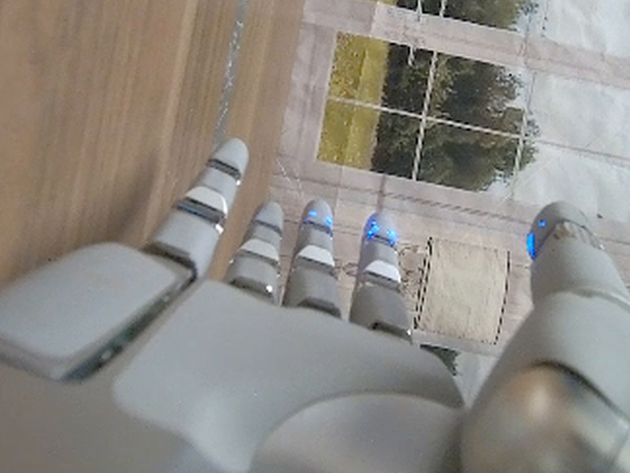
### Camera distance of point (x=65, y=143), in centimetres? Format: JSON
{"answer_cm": 14.0}

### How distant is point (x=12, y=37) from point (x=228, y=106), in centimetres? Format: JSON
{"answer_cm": 19.3}

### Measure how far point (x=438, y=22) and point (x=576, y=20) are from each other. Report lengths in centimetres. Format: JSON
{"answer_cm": 17.7}

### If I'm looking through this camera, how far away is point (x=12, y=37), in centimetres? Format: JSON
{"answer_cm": 11.1}

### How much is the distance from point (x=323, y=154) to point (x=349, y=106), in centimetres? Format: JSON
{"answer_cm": 6.5}

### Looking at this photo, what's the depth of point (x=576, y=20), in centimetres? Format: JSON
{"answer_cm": 50.2}

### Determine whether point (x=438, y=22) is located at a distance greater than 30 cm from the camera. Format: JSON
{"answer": true}

